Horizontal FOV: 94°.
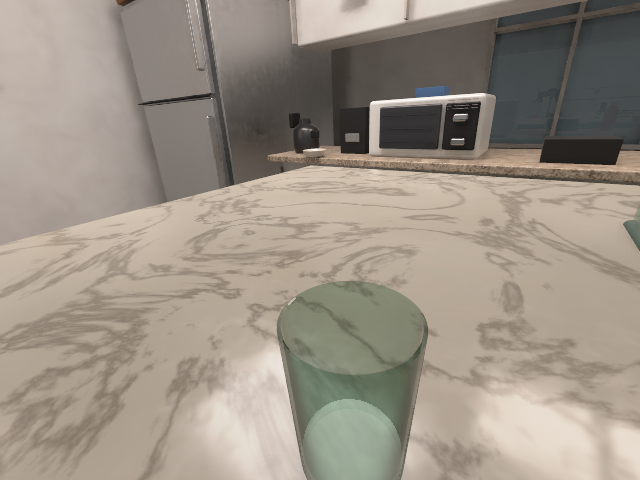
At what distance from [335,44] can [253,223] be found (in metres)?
2.41

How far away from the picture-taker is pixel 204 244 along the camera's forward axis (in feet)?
1.75

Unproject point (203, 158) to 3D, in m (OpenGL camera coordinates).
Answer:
(-0.933, 0.652, -2.378)

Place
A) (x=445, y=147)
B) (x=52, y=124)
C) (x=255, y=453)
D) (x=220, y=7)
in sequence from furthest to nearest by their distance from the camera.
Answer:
(x=52, y=124) > (x=220, y=7) > (x=445, y=147) > (x=255, y=453)

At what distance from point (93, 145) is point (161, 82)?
86.9 centimetres

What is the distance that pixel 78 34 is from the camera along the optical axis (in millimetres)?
2379

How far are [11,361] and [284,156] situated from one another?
7.407ft

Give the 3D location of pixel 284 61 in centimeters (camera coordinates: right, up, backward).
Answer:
(-30.2, 151.7, -252.4)

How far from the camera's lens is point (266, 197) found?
2.724 feet

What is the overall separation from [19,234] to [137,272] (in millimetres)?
2792

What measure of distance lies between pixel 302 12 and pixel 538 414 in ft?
9.47

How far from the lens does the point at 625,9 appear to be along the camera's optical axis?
2.08 metres

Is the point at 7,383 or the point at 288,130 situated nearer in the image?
the point at 7,383

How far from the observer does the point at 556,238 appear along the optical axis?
19.17 inches

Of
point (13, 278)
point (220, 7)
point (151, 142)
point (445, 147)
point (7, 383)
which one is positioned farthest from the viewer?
point (151, 142)

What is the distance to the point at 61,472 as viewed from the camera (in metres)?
0.19

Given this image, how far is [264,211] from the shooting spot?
2.314ft

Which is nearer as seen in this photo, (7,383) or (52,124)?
(7,383)

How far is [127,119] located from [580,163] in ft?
11.27

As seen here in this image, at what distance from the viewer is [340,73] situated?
3537 millimetres

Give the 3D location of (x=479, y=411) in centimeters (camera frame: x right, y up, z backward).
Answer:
(11.5, -12.4, -21.5)

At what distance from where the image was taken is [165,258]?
0.48 metres

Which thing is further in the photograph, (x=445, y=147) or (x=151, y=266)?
(x=445, y=147)
